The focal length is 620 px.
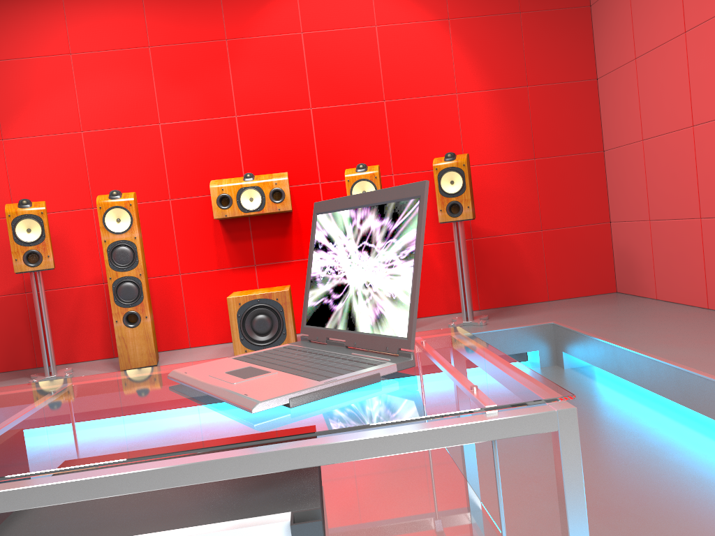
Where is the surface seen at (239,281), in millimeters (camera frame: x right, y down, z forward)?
(-792, 92, 4166)

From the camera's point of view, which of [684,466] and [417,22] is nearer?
[684,466]

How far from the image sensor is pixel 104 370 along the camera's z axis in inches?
146

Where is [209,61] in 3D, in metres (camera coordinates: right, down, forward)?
(-0.97, -1.36, 4.07)

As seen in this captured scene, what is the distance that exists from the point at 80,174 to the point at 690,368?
12.0ft

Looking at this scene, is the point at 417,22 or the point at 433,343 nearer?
the point at 433,343

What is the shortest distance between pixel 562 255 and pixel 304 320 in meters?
3.51

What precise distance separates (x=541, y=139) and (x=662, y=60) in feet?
3.08

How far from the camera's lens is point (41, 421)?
0.89 metres

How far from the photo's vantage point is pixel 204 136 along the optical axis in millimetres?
4098

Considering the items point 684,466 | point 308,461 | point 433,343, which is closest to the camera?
point 308,461

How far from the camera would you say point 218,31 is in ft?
13.4

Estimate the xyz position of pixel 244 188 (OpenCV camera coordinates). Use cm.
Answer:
(-72, -50, 391)

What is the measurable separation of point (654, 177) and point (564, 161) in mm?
689

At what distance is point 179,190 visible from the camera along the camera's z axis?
4.10 metres

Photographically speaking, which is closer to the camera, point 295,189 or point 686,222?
point 686,222

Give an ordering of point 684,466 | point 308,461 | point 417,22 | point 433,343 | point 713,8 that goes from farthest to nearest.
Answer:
point 417,22, point 713,8, point 684,466, point 433,343, point 308,461

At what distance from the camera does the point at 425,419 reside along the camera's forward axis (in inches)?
28.0

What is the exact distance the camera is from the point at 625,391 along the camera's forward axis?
2943 mm

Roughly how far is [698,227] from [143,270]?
3128 mm

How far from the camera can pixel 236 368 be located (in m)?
1.01

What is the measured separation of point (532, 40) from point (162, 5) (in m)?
2.48

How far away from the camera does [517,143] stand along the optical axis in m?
4.28
